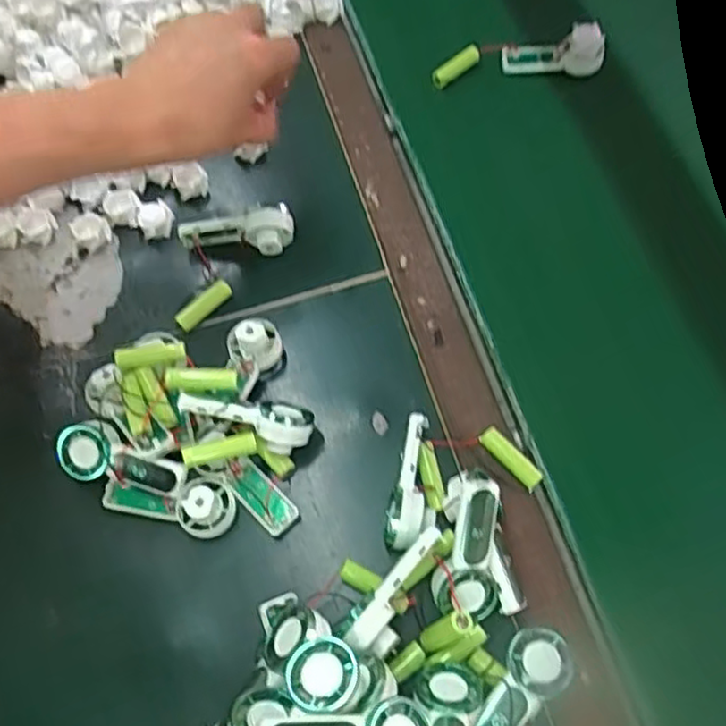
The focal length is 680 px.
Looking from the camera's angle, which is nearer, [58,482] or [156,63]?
[156,63]

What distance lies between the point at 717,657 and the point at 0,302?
795 millimetres

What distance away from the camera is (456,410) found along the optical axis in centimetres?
51.4

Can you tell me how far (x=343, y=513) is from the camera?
0.492 meters

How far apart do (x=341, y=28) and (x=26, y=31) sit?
0.305m

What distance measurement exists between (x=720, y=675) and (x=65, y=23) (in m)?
0.939

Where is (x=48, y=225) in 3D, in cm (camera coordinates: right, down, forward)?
(-27.2, -11.9, 58.8)

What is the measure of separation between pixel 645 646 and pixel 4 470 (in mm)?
698

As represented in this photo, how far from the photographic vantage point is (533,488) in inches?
18.94

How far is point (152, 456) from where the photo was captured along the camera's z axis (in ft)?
1.544

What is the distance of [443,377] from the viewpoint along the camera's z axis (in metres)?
0.531

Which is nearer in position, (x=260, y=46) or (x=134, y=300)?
(x=260, y=46)

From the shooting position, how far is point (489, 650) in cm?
43.9

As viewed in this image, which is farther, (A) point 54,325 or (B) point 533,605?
(A) point 54,325

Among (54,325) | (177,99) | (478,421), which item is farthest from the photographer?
(54,325)

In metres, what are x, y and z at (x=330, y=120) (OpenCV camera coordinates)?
(-0.030, -0.224, 0.629)

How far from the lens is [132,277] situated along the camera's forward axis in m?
0.579

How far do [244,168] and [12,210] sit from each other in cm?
20.2

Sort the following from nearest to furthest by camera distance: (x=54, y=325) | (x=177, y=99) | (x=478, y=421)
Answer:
1. (x=177, y=99)
2. (x=478, y=421)
3. (x=54, y=325)

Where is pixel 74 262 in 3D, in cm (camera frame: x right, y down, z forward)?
(-24.7, -8.6, 58.3)

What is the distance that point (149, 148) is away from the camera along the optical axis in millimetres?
414

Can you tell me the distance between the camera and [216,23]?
0.447m

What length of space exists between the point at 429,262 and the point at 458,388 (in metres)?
0.113
